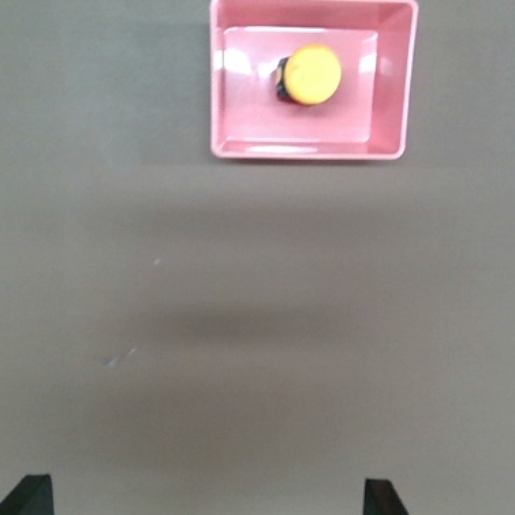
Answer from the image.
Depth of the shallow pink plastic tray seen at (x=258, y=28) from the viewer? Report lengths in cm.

42.4

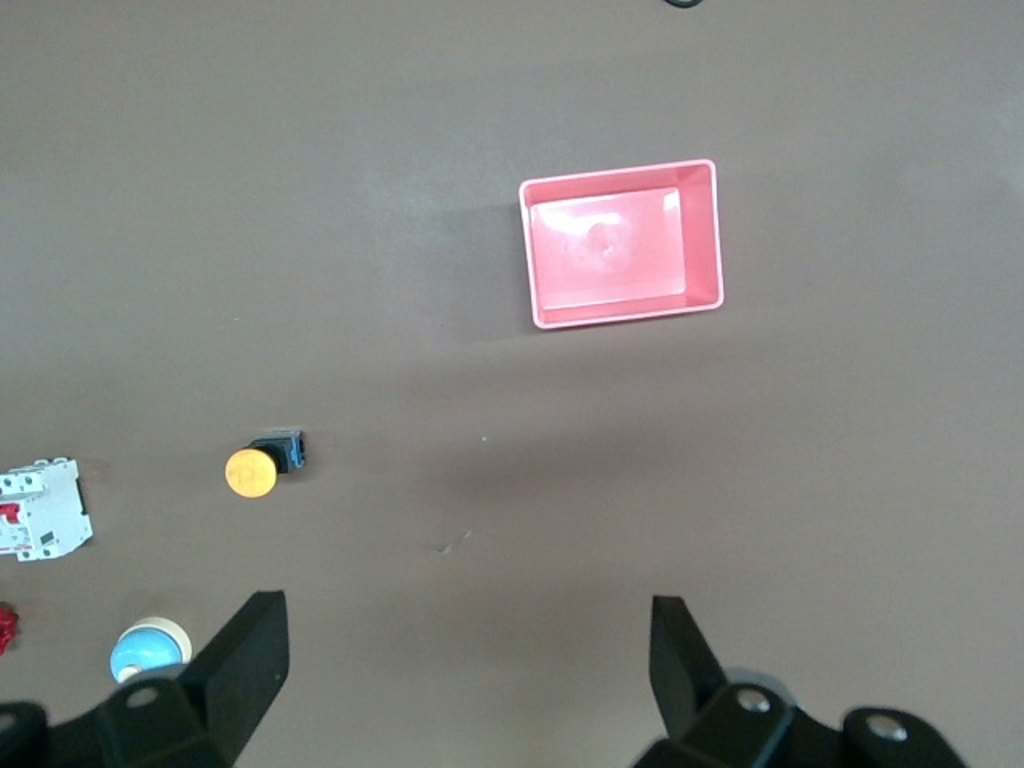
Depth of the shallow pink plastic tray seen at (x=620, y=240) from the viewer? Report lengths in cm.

52.3

